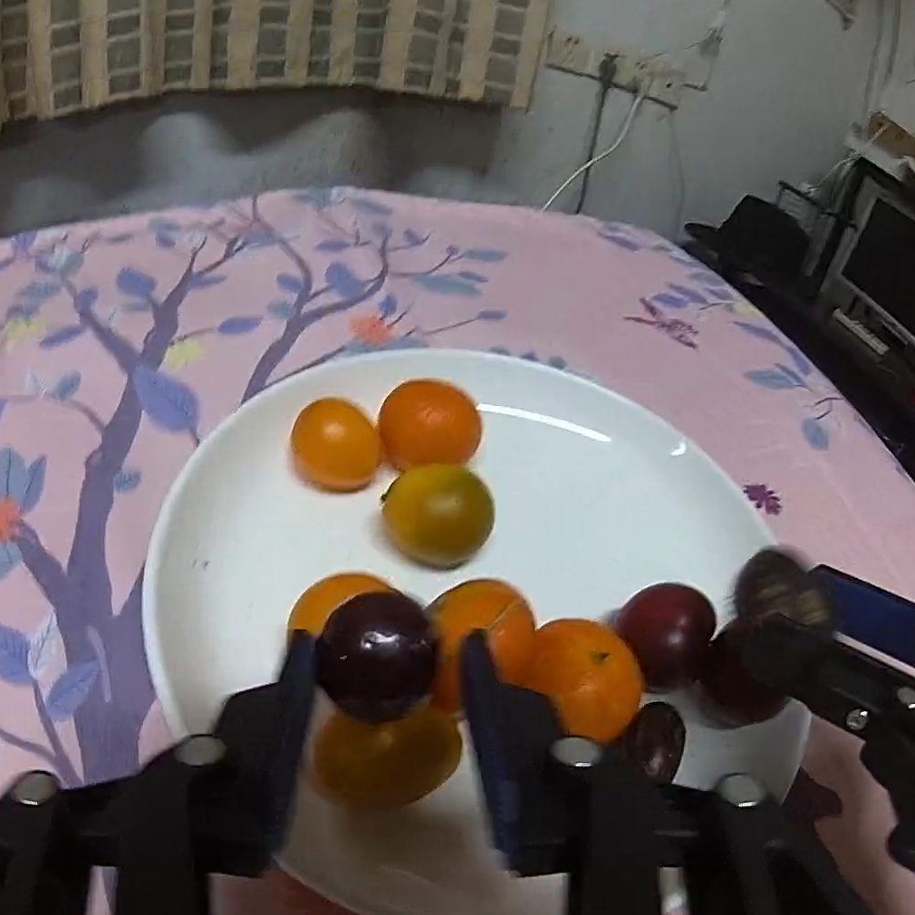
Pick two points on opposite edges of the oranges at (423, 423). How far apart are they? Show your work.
True size ≈ 4.3 cm
Endpoints: (378, 428), (480, 418)
Size in the image = √((480 − 378)² + (428 − 418)²) = 102 px
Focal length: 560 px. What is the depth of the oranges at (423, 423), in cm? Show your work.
Depth = focal length × true size ÷ size in the image = 560 × 4.3 ÷ 102 = 23.6 cm
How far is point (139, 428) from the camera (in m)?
0.244
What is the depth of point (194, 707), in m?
0.142
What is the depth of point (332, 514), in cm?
22.4
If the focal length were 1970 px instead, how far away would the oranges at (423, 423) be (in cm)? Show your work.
Depth = focal length × true size ÷ size in the image = 1970 × 4.3 ÷ 102 = 83.0 cm
